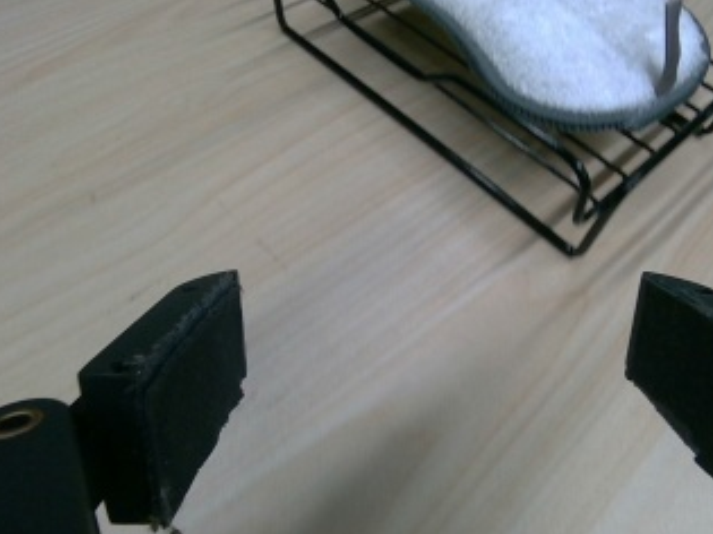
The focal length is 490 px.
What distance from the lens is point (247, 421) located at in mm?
158

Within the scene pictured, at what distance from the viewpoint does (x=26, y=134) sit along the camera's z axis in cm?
22.7

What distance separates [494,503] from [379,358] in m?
0.057

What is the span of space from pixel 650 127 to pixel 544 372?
0.143 m

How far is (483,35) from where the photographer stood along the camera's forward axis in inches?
7.19

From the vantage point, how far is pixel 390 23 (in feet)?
0.886

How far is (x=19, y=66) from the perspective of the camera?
0.826 feet

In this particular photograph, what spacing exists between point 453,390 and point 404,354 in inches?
0.81

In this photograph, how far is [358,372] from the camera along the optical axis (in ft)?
0.544

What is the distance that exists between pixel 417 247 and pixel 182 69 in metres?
0.155

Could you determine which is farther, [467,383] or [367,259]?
[367,259]

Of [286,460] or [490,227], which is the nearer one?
[286,460]

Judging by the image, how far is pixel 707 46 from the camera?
183 mm

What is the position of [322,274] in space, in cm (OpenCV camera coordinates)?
(-1.2, 0.3, 18.6)

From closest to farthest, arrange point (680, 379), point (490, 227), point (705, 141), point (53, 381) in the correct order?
point (680, 379)
point (53, 381)
point (490, 227)
point (705, 141)

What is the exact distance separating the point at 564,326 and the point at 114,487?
0.492 feet

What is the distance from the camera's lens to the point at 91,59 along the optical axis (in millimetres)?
255

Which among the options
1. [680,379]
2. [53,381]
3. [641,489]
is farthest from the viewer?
[53,381]

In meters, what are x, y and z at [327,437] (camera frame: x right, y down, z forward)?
(-0.009, 0.054, 0.155)

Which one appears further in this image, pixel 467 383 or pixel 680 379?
pixel 467 383

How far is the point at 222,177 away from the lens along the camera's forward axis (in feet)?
0.697

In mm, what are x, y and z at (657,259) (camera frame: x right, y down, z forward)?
(120, -3, 187)
